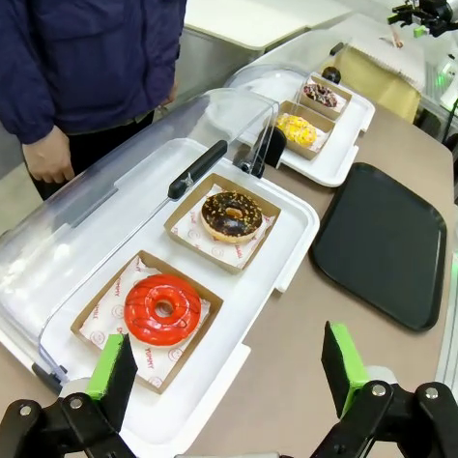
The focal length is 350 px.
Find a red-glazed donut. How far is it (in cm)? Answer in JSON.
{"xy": [160, 328], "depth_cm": 39.4}
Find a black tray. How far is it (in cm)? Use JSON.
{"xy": [380, 243], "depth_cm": 58.5}
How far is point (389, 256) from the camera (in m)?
0.570
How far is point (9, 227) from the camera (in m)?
1.540
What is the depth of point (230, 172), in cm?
60.1
